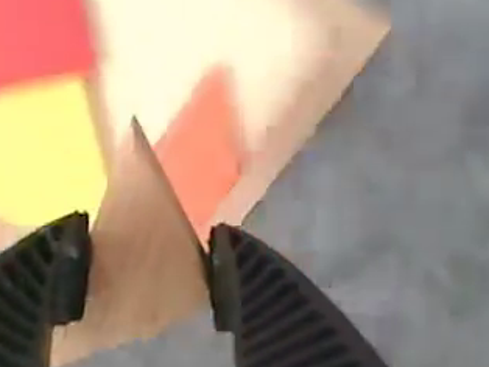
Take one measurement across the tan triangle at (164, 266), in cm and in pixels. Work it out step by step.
Actual size ≈ 2.1 cm
Endpoints: (93, 244), (204, 279)
Size in the image = √((204 − 93)² + (279 − 244)²) = 116 px
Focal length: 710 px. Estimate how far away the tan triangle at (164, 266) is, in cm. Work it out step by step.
Depth = focal length × actual size / size in the image = 710 × 2.1 / 116 = 12.9 cm
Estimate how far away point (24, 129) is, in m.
0.20
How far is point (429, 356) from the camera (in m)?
0.24
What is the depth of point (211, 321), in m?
0.23
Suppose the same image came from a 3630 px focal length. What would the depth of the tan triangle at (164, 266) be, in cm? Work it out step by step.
Depth = focal length × actual size / size in the image = 3630 × 2.1 / 116 = 65.7 cm
